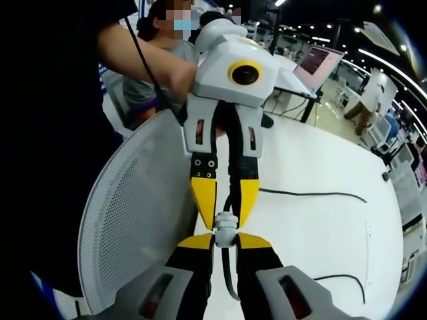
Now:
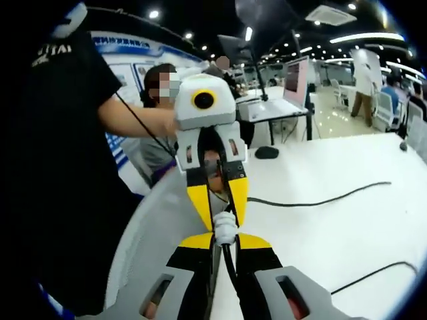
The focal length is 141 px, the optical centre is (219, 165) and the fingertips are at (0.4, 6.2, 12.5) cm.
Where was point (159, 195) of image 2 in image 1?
[141, 142]
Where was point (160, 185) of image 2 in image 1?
[143, 131]
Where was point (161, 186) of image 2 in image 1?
[144, 132]
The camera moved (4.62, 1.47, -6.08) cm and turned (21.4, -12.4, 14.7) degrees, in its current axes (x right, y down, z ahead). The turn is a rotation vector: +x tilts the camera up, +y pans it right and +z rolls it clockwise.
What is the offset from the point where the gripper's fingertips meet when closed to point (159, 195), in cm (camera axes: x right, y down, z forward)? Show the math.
Match in image 1: (141, 142)
Lens distortion: too large to triangulate
Depth ≈ 29.6 cm
Right of the camera ≈ -13.6 cm
Down from the camera ≈ 6.8 cm
Offset = (right, down, depth) - fingertips = (-13.6, 6.8, 29.6) - (0.4, 6.2, 12.5) = (-14.0, 0.6, 17.1) cm
Is that point where the fingertips would close? no
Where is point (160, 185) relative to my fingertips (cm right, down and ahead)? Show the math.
Match in image 1: (143, 131)
Lens distortion: too large to triangulate
Depth ≈ 30.8 cm
Right of the camera ≈ -13.8 cm
Down from the camera ≈ 4.7 cm
Offset = (right, down, depth) - fingertips = (-13.8, 4.7, 30.8) - (0.4, 6.2, 12.5) = (-14.2, -1.5, 18.3) cm
Is that point where the fingertips would close? no
